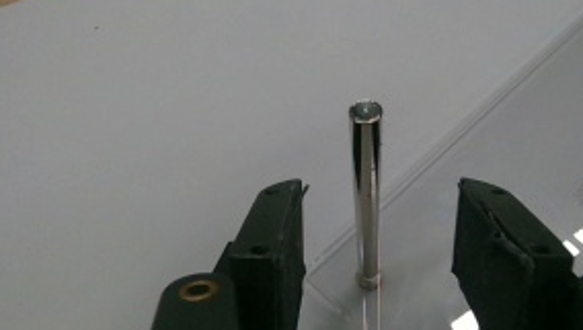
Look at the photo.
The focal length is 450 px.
[request] Could you figure out which of point (389,146) and point (415,267) is farther away?
[reply] point (389,146)
[request] Checking: how far is point (415,267) from point (428,128)? Measure in centimetres. Don't use digits.
[reply] six centimetres
[request] What is the distance between the camera and point (428,128)? Measure in centimetres. Don't use digits.
[reply] seventeen centimetres
[request] What's the depth of point (76,62) in this frame? Measure in centimetres. Don't use digits.
[reply] twenty-three centimetres
[request] Straight-line distance, point (352,298) to point (79,290)? Measure in centimetres. Don't use digits.
[reply] nine centimetres
